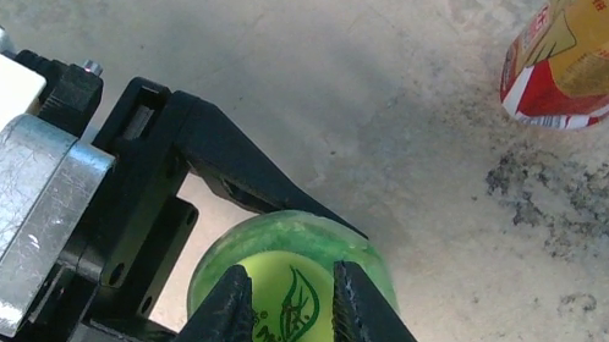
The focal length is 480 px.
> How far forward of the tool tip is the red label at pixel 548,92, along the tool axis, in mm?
195 mm.
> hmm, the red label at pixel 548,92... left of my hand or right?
Confirmed: right.
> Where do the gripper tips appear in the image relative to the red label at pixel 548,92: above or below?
In the image, the gripper tips are below the red label at pixel 548,92.
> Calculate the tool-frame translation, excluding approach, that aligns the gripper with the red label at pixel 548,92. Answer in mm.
The gripper should go 153 mm to the right and 41 mm down.
